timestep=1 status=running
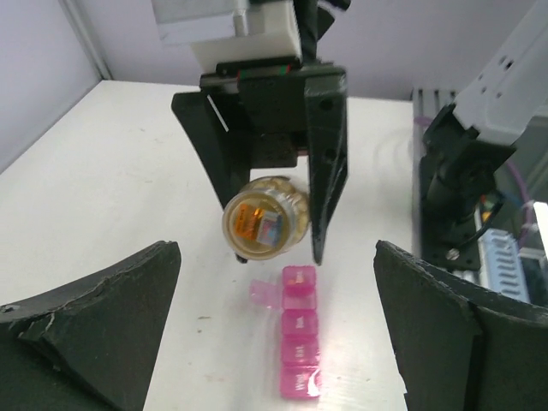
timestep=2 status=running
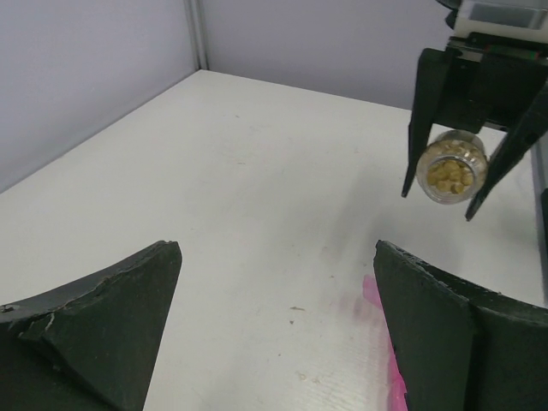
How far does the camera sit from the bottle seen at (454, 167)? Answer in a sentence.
Seen from the camera, the bottle seen at (454, 167) lies at a depth of 239 mm.

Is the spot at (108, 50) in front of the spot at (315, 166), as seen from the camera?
No.

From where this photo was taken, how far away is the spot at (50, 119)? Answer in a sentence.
The z-distance from the camera to the spot at (50, 119) is 554 mm.

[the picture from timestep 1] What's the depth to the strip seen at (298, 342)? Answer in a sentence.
The camera sees the strip seen at (298, 342) at a depth of 345 mm.

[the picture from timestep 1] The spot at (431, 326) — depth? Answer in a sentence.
The camera sees the spot at (431, 326) at a depth of 92 mm.

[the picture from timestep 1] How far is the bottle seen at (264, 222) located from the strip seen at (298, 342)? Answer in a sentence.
The distance separating the bottle seen at (264, 222) and the strip seen at (298, 342) is roughly 210 mm.

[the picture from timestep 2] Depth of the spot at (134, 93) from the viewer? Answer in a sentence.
In camera coordinates, the spot at (134, 93) has a depth of 691 mm.

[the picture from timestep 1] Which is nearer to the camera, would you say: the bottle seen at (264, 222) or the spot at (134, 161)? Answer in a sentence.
When the bottle seen at (264, 222) and the spot at (134, 161) are compared by distance to the camera, the closer is the bottle seen at (264, 222).

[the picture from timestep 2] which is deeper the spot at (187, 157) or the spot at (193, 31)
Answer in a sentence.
Between the spot at (193, 31) and the spot at (187, 157), the one that lies farther from the camera is the spot at (193, 31).

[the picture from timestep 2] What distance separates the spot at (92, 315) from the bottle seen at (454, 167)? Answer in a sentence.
As the crow flies, the spot at (92, 315) to the bottle seen at (454, 167) is 241 mm.

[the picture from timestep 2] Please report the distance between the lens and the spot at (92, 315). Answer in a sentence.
The depth of the spot at (92, 315) is 82 mm.

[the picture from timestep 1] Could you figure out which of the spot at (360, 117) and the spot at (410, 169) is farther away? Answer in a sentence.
Between the spot at (360, 117) and the spot at (410, 169), the one lying at greater depth is the spot at (360, 117).

